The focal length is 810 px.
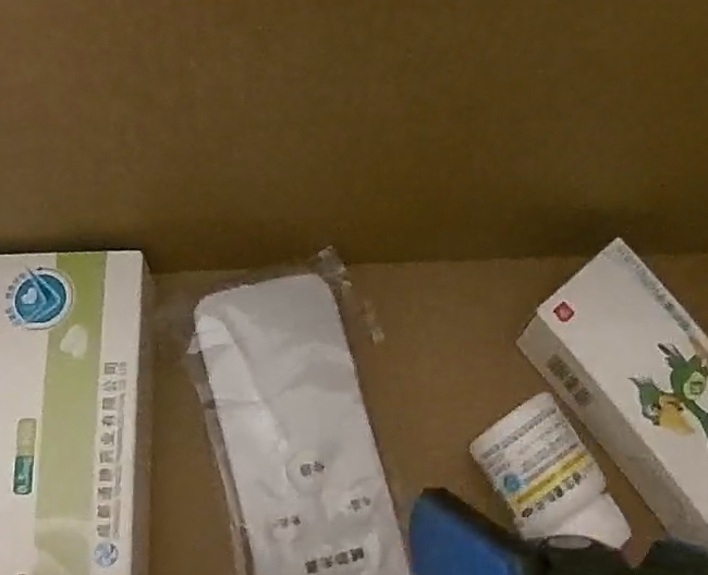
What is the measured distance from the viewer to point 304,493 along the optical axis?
0.201 m

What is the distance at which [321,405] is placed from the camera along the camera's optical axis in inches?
8.30

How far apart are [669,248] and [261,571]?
0.544 feet

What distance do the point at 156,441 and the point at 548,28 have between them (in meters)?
0.149

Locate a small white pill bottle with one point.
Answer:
[551,474]

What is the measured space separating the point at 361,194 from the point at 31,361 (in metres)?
0.097

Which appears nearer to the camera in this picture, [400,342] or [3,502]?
[3,502]

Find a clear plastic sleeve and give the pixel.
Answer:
(306, 479)

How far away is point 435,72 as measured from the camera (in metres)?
0.168

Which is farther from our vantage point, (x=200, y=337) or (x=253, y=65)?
(x=200, y=337)

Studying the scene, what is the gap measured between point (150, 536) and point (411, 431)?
79 millimetres

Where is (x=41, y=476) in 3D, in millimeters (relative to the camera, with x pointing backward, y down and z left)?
(-188, 48, 77)

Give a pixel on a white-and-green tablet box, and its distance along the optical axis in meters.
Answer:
(23, 447), 0.190 meters

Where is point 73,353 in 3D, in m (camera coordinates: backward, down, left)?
(-0.202, 0.017, 0.073)

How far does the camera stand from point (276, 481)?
0.201 m

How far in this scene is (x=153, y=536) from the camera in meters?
0.208

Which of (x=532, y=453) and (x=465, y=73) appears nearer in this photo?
(x=465, y=73)

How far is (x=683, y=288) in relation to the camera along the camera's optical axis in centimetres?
25.8

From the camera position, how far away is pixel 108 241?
21.7 cm

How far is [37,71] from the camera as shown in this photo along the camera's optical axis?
0.151 meters
